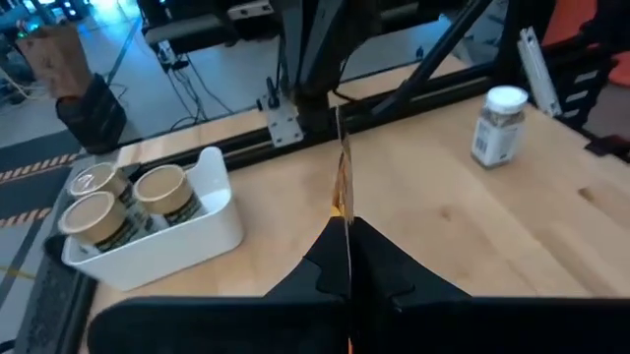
Query: Is the breadth of the white-capped jar at pixel 502,118 smaller than 4 cm? Return a boolean.
Result: false
Query: Give an estimate of the overall length of the white-capped jar at pixel 502,118.
Result: 11.2 cm
